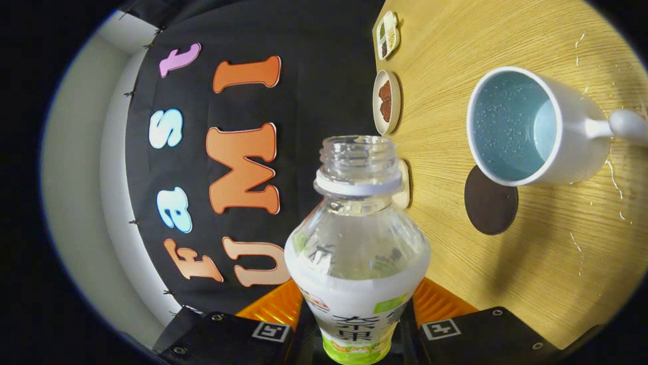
Q1. What's the distance between the white cup located at 527,128 and the dark round coaster located at 491,204? (Unit: metres) Round it. Reply in plain English.
A1. The dark round coaster located at 491,204 lies at a distance from the white cup located at 527,128 of about 0.12m.

Q2. Is the camera more than 0.09m away from the dark round coaster located at 491,204? True or false?
A2. true

Q3. What's the camera's distance to the white cup located at 527,128? (Unit: metres) Round it. Reply in plain English.
A3. The picture puts the white cup located at 527,128 at a depth of 0.11m.

Q4. What's the camera depth reading for pixel 473,70? (Unit: metres) Round it. Reply in plain English.
A4. In camera coordinates, pixel 473,70 has a depth of 0.20m.

